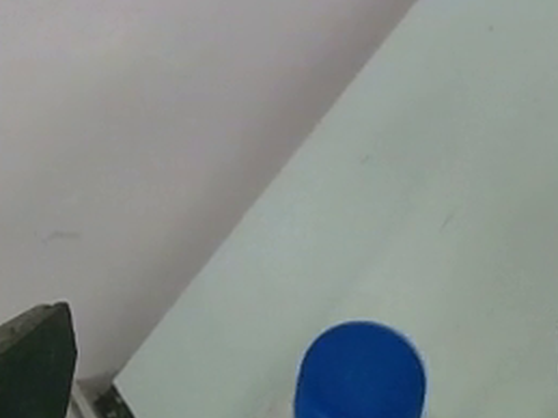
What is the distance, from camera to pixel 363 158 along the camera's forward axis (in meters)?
0.804

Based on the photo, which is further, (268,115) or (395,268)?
(268,115)

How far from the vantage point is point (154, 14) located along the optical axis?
83.2 cm

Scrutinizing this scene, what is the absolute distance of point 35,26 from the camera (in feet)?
2.578

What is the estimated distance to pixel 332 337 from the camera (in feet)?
0.653

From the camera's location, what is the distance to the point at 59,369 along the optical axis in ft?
0.471

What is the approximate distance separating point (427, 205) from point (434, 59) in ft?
0.598

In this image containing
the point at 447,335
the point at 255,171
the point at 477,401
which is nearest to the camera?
the point at 477,401

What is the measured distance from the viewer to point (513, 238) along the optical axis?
624 mm

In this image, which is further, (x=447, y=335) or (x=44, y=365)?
(x=447, y=335)

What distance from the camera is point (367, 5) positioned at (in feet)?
3.073

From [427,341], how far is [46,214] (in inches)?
16.38

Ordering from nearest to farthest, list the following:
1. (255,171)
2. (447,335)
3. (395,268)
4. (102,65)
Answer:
(447,335)
(395,268)
(102,65)
(255,171)

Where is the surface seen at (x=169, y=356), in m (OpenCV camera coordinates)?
(-0.107, 0.146, 0.835)

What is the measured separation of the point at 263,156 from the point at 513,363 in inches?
17.51

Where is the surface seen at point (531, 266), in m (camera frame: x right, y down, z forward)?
(0.182, 0.041, 0.598)

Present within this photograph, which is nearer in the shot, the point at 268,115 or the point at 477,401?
the point at 477,401

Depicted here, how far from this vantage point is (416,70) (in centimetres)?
82.8

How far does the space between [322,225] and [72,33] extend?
0.295 m

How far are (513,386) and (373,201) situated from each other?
0.824 feet

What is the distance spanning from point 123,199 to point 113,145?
0.058m

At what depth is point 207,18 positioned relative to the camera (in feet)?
2.816

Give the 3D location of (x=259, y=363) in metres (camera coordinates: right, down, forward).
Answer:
(-0.016, 0.135, 0.737)
